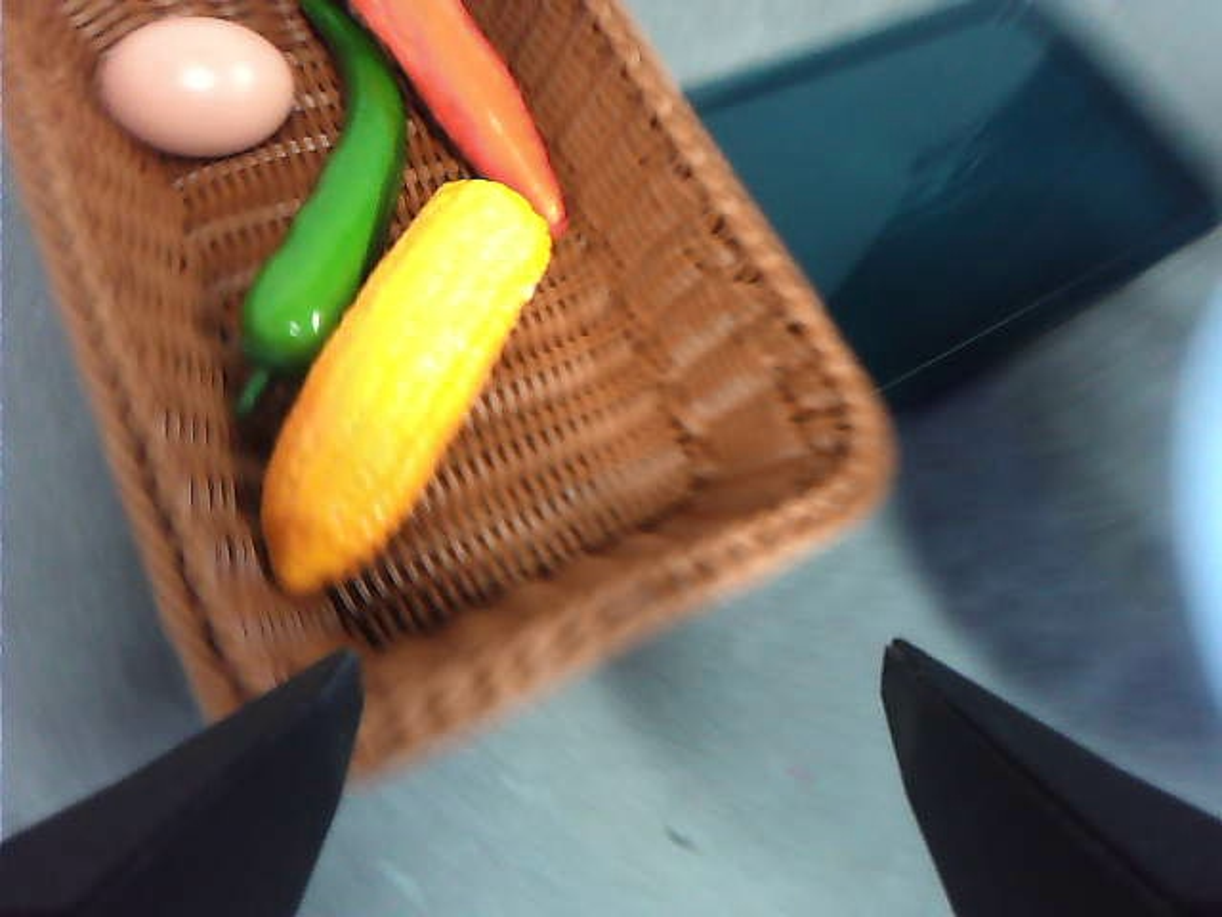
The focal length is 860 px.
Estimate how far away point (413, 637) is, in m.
0.262
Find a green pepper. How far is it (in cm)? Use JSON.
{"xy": [298, 297], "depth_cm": 26.8}
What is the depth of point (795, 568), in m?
0.307
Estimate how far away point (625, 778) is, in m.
0.271
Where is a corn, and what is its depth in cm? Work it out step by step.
Position in the image: (392, 386)
Edge pixels: (279, 581), (507, 189)
Size in pixels = √((507 − 279)² + (581 − 189)²) = 453 px
Real size ≈ 13.7 cm
Distance from the camera = focal length × real size / size in pixels = 860 × 13.7 / 453 = 26.0 cm
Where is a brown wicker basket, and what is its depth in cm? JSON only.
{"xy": [676, 428], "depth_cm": 30.5}
